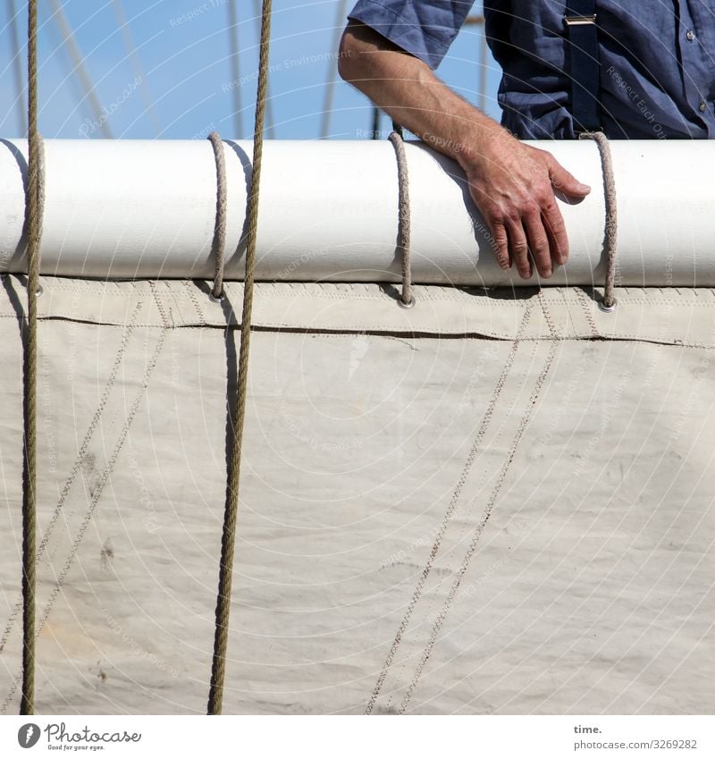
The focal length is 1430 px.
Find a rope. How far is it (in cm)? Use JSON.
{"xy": [404, 218], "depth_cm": 187.2}
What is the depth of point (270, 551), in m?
1.849
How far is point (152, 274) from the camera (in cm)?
188.7
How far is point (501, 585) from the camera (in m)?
1.858
